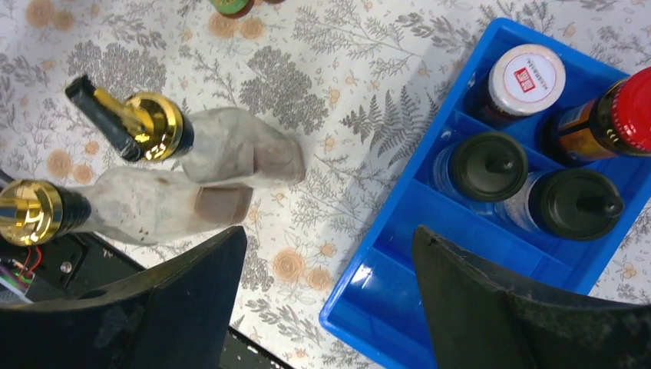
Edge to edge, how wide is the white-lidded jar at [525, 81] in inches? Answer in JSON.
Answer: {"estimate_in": 2.3}
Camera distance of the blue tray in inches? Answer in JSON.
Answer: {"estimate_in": 15.8}
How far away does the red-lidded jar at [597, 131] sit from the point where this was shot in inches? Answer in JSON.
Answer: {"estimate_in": 10.8}
